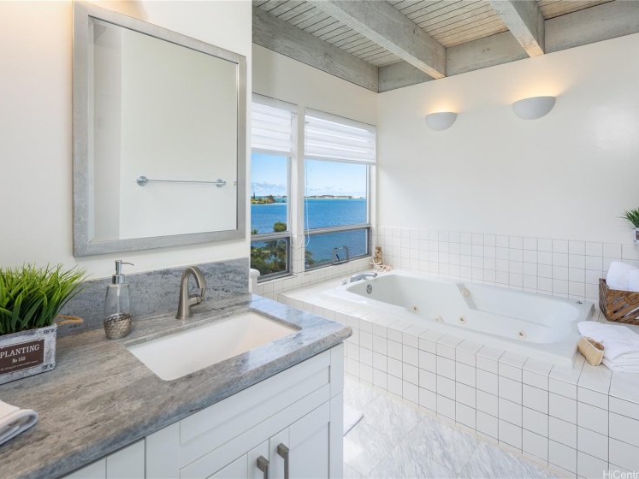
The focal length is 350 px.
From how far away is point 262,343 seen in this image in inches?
54.0

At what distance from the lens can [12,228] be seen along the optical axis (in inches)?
42.1

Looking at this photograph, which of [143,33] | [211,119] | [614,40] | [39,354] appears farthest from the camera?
[614,40]

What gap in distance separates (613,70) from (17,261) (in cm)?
373

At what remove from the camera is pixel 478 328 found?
9.94 ft

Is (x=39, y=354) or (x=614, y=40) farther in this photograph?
(x=614, y=40)

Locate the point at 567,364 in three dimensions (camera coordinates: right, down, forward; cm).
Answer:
(129, 65, 181)

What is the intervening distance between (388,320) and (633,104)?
2.37 meters

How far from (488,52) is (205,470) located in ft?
12.1

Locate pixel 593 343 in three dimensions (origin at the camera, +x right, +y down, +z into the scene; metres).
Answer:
(1.49, 0.57, 1.91)

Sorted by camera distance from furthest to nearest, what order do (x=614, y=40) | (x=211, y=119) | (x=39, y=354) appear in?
1. (x=614, y=40)
2. (x=211, y=119)
3. (x=39, y=354)

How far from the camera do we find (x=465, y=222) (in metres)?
3.37

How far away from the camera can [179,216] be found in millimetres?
1490

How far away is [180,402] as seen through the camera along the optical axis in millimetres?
796

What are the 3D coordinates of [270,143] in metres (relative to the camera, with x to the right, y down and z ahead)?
(-0.40, -0.79, 2.85)

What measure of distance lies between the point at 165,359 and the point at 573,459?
77.0 inches

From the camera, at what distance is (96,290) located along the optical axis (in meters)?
1.22

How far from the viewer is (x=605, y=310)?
248 centimetres

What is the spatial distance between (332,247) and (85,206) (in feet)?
8.86

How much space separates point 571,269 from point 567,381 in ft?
4.83

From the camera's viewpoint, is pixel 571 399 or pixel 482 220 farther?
pixel 482 220

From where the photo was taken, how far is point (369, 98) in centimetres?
380

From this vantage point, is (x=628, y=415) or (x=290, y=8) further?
(x=290, y=8)
